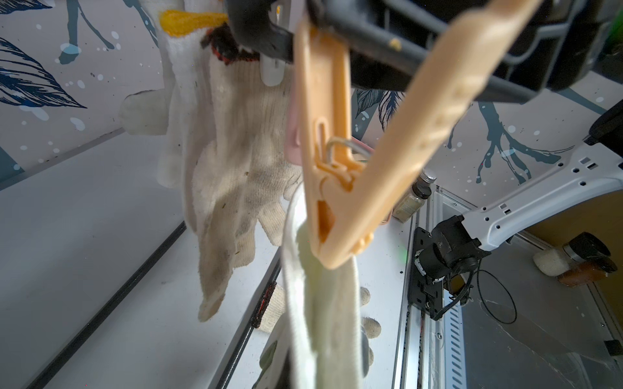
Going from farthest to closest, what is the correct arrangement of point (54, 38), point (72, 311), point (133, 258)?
point (54, 38) > point (133, 258) > point (72, 311)

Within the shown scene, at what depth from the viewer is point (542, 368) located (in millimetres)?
439

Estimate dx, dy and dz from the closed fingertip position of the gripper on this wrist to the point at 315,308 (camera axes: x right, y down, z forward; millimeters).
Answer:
(2, -15, -25)

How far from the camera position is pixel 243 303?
360 millimetres

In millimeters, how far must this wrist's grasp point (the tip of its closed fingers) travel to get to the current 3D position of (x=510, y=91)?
102

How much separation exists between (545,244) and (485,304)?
1.278 ft

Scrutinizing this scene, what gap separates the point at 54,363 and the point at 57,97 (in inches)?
17.08

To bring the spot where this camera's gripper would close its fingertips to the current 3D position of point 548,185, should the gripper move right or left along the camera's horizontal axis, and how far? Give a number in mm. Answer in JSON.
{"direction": "right", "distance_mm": 347}

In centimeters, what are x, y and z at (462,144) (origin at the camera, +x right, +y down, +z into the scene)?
(44.0, -12.3, 63.1)

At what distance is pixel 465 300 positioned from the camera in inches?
18.97

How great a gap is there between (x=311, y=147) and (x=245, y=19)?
0.054 metres

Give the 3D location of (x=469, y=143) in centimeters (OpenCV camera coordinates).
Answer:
(45.3, -12.3, 62.2)

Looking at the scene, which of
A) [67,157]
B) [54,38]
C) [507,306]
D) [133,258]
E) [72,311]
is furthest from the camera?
[507,306]

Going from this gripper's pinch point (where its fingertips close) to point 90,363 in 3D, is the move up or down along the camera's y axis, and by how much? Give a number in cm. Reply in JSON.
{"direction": "down", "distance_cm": 15.2}

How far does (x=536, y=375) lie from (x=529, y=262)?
12.03 inches

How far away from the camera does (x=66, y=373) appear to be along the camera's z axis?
262mm

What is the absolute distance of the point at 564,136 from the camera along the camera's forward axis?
528mm

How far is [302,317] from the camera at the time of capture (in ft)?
0.213

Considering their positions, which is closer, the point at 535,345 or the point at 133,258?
the point at 133,258

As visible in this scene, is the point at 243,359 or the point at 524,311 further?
the point at 524,311

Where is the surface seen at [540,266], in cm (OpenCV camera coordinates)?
(64.4, 20.1, 61.1)

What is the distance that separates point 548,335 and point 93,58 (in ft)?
3.699

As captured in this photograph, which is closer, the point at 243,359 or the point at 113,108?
the point at 243,359

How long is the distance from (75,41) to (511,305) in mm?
1057

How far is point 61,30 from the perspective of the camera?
1.279 ft

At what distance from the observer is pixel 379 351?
0.377 metres

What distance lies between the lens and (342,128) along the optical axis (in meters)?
0.063
